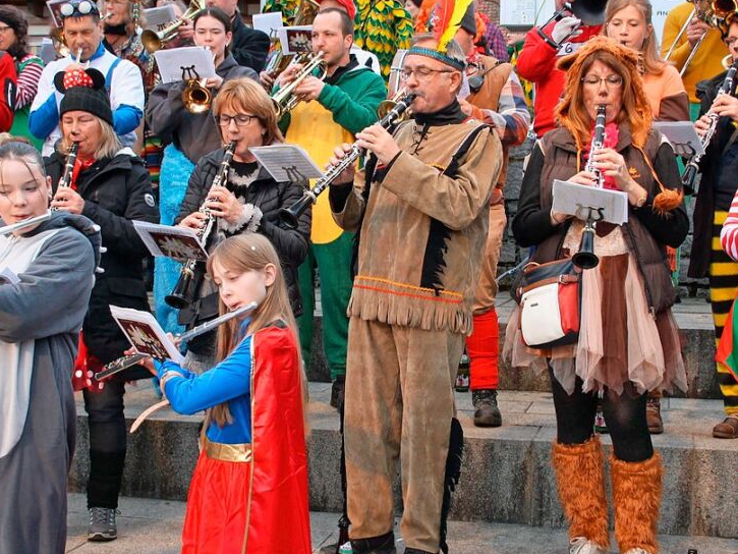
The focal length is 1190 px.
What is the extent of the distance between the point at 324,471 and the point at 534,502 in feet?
3.13

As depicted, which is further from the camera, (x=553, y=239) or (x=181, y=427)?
(x=181, y=427)

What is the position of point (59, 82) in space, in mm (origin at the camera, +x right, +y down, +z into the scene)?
(-1560, -978, 5925)

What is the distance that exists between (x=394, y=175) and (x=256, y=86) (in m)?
1.15

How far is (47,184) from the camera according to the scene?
4.20 m

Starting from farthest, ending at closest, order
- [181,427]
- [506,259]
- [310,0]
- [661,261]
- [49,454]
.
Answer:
[506,259] → [310,0] → [181,427] → [661,261] → [49,454]

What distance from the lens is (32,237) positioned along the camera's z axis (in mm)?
4084

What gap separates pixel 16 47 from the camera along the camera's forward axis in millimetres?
7582

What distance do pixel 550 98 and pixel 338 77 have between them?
1.25 meters

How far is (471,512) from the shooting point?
531 cm

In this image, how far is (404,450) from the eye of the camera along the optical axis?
4578 mm

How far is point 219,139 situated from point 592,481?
8.73 feet

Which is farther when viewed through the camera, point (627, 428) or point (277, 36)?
point (277, 36)

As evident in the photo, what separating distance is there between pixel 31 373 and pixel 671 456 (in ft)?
8.97

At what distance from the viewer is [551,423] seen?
5618 millimetres

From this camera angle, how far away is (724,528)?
5.10 metres

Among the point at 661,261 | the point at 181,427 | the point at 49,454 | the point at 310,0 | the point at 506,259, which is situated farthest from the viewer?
the point at 506,259

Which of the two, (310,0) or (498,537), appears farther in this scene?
(310,0)

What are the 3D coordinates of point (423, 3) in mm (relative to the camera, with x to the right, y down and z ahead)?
(252, -1255, 5465)

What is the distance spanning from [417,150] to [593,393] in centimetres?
116

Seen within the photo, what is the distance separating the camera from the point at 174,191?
20.0 feet

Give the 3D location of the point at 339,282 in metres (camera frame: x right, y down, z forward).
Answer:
(-0.14, 0.03, 5.82)

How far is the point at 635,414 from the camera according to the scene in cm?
453
